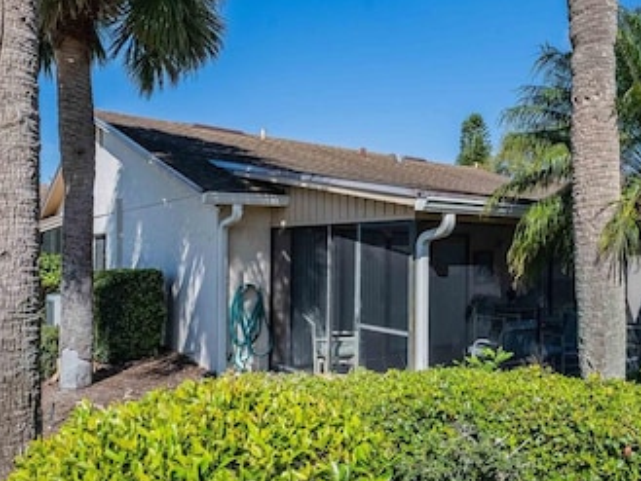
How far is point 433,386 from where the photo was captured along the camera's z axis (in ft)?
15.5

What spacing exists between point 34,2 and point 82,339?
6.19 meters

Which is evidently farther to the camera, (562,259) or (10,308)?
(562,259)

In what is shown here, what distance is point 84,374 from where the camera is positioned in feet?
32.5

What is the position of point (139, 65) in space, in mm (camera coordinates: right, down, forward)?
(-3117, -3105, 11561)

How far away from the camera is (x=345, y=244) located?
920 cm

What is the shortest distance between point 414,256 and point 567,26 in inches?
138

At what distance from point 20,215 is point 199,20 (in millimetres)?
6162

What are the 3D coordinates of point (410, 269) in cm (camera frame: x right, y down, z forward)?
(127, 41, 829)

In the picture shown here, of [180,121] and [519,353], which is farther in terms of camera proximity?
[180,121]

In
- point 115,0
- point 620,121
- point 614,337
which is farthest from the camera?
point 115,0

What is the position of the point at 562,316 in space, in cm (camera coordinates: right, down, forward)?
(438, 138, 1039)

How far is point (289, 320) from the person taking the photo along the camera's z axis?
10.4m

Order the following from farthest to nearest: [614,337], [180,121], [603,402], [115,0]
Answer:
[180,121], [115,0], [614,337], [603,402]

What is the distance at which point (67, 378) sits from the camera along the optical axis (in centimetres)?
989

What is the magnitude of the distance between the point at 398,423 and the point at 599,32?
430cm

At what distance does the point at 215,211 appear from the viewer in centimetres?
1049

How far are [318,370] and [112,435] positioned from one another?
706 centimetres

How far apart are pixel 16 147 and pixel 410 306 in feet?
17.0

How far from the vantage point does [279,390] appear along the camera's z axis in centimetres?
340

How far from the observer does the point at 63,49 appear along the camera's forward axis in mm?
9712

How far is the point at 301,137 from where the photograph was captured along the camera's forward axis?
17992 mm

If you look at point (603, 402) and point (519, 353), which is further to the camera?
point (519, 353)
